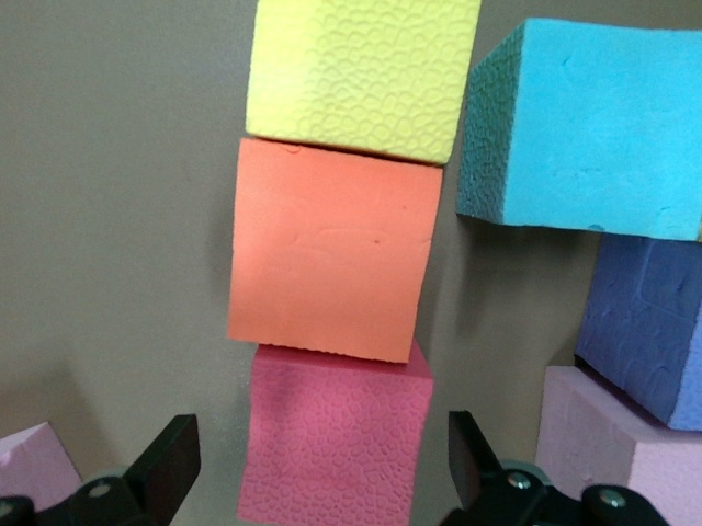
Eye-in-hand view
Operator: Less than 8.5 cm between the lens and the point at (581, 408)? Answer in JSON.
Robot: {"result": false}
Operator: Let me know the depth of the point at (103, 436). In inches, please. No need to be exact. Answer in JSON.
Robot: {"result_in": 8}
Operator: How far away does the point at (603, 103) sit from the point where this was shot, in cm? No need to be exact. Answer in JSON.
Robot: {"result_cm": 12}
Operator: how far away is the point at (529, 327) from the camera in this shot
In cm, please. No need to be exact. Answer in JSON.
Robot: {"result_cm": 20}
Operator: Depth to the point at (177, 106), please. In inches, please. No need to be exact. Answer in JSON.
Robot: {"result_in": 7}
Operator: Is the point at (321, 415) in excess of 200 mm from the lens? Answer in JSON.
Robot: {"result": false}
